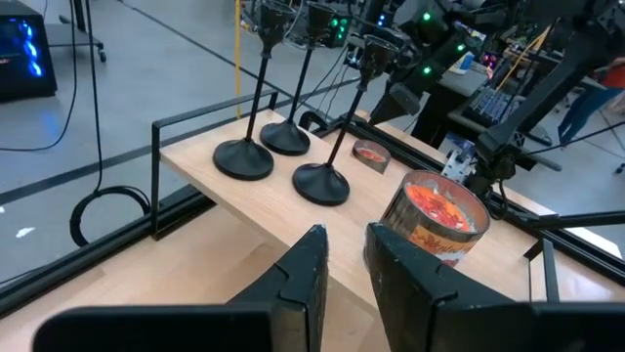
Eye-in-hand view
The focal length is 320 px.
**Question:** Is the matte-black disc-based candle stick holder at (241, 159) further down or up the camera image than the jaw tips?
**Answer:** up

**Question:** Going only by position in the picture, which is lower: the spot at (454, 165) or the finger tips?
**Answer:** the finger tips

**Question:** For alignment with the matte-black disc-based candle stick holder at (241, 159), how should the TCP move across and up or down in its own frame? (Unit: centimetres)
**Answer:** left by 9.0, down by 4.2

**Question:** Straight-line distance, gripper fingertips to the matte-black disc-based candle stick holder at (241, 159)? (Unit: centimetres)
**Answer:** 25.3

